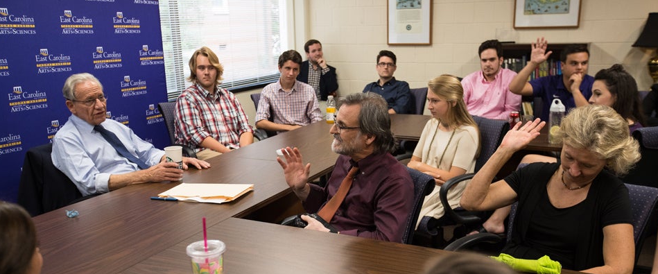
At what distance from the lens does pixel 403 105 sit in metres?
5.35

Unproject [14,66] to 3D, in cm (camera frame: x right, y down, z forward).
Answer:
(-224, -50, 375)

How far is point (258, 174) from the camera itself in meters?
2.87

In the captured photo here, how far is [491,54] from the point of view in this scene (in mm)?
4902

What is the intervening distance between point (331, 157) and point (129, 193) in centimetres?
122

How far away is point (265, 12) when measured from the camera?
6.61 meters

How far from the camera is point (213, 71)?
4.30 metres

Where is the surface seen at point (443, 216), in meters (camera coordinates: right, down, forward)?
(0.64, 0.44, 2.94)

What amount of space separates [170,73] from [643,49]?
4.89 meters

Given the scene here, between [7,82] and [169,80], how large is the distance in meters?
1.68

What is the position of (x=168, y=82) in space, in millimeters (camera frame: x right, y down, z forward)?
(-1591, -537, 5224)

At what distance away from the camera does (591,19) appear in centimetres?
562

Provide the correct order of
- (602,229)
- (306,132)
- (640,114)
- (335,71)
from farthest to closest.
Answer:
(335,71)
(306,132)
(640,114)
(602,229)

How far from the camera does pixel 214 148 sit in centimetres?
414

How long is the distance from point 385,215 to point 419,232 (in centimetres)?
78

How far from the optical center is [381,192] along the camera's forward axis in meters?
2.21

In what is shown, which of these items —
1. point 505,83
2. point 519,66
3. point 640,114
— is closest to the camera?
point 640,114

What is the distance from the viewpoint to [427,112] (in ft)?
21.9

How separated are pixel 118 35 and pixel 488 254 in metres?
3.61

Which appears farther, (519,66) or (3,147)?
(519,66)

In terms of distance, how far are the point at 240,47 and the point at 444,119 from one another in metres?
3.57

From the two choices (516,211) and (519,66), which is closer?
(516,211)
